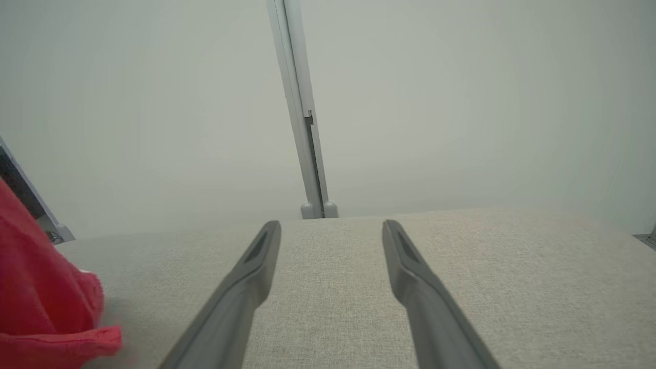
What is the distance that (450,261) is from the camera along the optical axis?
0.983ft

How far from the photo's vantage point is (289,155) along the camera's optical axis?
0.708 metres

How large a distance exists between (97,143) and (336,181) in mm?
740

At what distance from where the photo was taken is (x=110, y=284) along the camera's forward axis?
340 millimetres

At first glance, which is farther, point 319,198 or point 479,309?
point 319,198

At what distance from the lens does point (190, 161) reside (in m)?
0.747

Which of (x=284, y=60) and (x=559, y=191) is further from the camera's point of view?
(x=559, y=191)

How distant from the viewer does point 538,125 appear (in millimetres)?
592

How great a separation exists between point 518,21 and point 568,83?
183 millimetres

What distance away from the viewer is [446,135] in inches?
24.84

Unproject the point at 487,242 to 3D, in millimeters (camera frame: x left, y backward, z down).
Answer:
(-208, -326, 49)

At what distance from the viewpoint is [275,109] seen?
65.4cm

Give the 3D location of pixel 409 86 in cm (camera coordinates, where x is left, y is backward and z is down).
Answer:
(-19.0, -59.0, -27.6)

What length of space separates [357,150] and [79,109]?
0.812 m

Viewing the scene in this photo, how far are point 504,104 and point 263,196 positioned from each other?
2.219ft

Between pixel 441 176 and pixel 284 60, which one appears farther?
pixel 441 176

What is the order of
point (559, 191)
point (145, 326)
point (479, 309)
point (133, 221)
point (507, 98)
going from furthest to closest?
point (133, 221), point (559, 191), point (507, 98), point (145, 326), point (479, 309)

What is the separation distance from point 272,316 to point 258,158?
0.546m

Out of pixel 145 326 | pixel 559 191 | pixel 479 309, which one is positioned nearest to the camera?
pixel 479 309

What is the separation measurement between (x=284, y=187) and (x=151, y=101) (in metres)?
0.428

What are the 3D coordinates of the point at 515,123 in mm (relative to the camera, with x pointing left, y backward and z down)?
(-451, -598, -194)

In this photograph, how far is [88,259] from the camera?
16.56 inches

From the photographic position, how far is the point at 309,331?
235mm
